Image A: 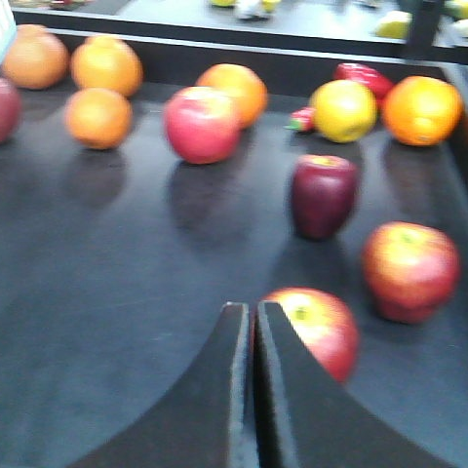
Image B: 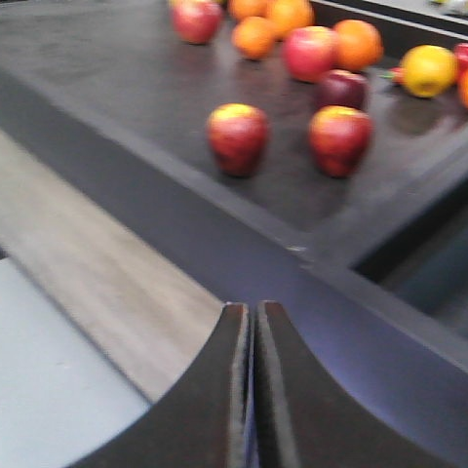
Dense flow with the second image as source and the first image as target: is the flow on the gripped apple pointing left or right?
right

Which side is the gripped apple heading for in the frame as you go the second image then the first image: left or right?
right

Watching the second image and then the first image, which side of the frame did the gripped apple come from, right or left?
left

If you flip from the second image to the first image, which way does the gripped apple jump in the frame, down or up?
down

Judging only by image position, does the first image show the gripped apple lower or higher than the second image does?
lower

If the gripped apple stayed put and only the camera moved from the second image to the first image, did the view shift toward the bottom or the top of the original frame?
the top

